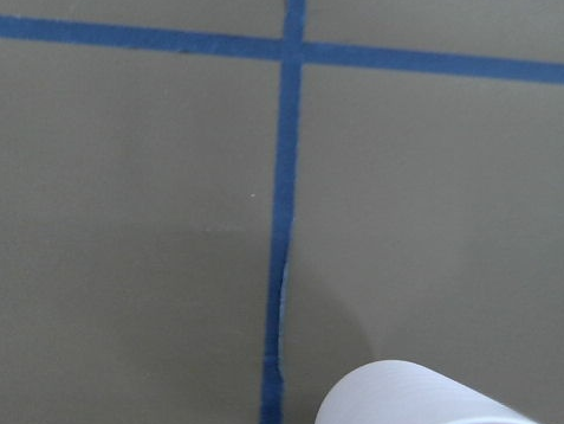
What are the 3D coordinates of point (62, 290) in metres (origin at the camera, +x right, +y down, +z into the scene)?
(-0.093, 0.033, 0.233)

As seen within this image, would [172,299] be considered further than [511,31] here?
No

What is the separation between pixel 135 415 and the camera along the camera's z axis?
232 mm

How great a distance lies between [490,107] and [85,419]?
0.746ft

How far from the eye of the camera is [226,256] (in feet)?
0.79

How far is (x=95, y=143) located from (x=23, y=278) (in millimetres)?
65

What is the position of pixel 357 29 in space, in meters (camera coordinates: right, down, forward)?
(0.035, -0.084, 0.255)

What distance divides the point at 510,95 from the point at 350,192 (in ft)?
0.29

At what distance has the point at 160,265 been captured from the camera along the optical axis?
238 mm

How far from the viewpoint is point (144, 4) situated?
246 mm

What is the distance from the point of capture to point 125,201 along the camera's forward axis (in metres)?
0.24

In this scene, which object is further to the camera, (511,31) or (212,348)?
(511,31)

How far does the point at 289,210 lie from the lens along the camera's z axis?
0.804ft

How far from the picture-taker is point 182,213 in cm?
24.0

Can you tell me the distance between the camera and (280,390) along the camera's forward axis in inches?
9.39

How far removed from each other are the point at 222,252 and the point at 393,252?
76mm

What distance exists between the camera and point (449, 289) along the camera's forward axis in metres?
0.25

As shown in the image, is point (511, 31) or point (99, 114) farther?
point (511, 31)

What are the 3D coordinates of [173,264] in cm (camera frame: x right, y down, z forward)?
(-4.7, 2.3, 23.8)

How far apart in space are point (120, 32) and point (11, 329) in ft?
0.45

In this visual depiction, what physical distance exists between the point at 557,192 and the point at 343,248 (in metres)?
0.10
